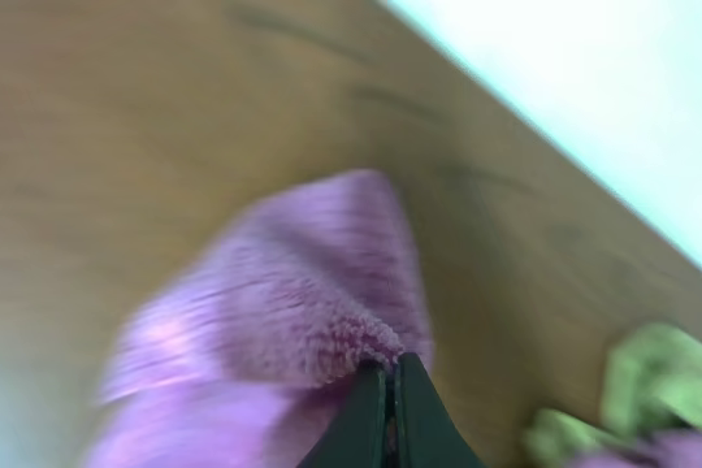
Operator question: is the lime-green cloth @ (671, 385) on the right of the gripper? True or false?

True.

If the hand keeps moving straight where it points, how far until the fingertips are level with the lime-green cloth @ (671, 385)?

Around 21.5 cm to go.

